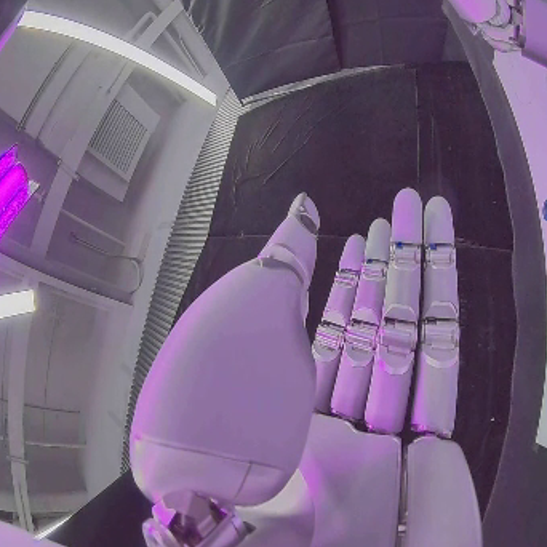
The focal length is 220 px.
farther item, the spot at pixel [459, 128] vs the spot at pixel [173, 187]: the spot at pixel [173, 187]
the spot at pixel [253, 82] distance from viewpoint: 1167 millimeters
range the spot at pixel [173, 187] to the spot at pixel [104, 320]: 1084 millimeters
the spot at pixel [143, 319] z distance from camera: 1461 millimeters
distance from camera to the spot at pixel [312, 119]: 971 millimeters
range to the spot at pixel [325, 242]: 768 millimeters
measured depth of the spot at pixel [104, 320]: 1543 millimeters
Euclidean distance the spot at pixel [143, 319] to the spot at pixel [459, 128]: 2006 millimeters
